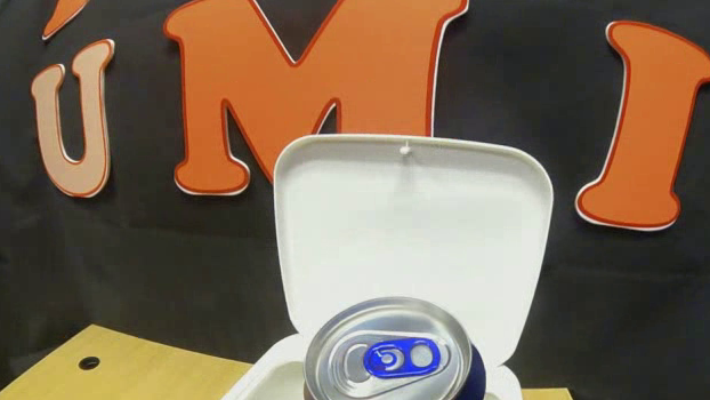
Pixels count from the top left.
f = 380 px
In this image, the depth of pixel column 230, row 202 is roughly forty-two centimetres.
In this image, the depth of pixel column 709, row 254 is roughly twenty-seven centimetres.
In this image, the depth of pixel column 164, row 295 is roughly fifty centimetres.
